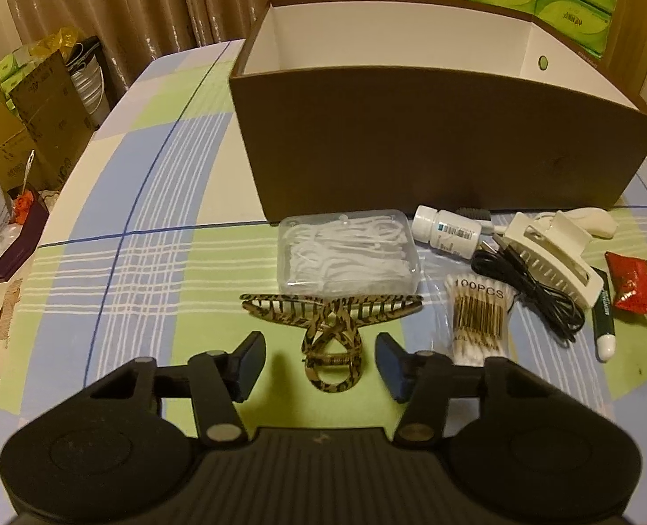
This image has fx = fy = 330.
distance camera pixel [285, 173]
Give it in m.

~0.195m.

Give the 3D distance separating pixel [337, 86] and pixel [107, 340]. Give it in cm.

~22.1cm.

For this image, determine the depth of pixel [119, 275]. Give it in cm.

~22.5cm.

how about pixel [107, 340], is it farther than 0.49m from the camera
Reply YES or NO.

NO.

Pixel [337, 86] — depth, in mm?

~147mm.

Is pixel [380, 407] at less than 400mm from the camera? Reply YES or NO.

YES.

